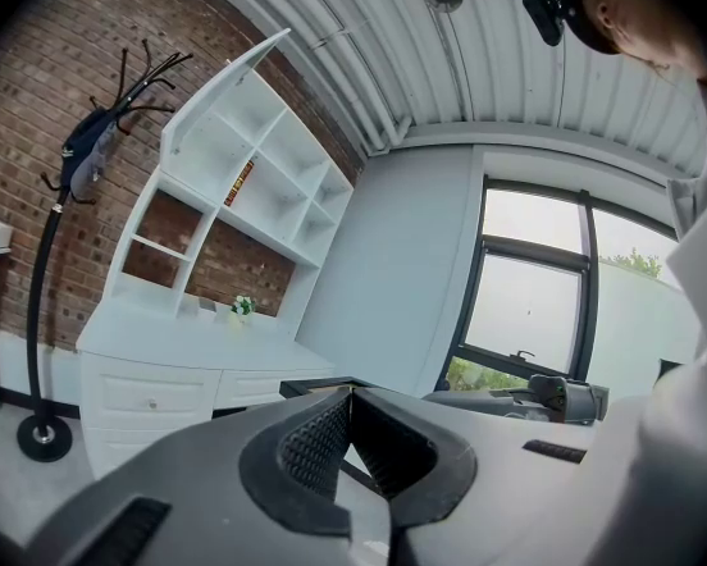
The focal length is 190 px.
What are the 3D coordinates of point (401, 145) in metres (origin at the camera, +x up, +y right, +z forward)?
(1.453, 0.503, 1.800)

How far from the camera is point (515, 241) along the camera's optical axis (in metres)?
1.32

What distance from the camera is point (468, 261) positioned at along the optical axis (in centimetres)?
119.2

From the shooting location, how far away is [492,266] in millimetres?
1399

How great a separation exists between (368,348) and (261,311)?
830 mm

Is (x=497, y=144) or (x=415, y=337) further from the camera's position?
(x=497, y=144)

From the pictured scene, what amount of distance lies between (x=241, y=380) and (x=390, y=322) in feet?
3.24

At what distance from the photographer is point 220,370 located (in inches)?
19.80

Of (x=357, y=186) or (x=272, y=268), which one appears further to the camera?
(x=357, y=186)

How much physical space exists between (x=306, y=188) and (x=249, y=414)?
132.6 cm

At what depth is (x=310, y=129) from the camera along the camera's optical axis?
1369 millimetres

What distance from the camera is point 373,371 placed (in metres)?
1.24

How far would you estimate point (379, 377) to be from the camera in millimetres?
1213

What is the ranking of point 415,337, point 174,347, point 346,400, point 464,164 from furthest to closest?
1. point 464,164
2. point 415,337
3. point 174,347
4. point 346,400

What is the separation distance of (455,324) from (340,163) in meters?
1.73

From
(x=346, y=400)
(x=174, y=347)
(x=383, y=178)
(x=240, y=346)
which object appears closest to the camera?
(x=346, y=400)

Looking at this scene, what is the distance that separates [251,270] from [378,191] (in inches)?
53.39

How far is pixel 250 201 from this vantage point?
1.07 meters

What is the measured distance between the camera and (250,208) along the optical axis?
3.544ft

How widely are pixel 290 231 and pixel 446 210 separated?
1.16m

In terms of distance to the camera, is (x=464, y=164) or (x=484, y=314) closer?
(x=484, y=314)

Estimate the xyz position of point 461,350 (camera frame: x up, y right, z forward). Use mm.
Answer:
(-491, 808, 1286)

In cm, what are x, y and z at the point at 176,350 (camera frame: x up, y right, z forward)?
(-19.5, -53.8, 44.1)
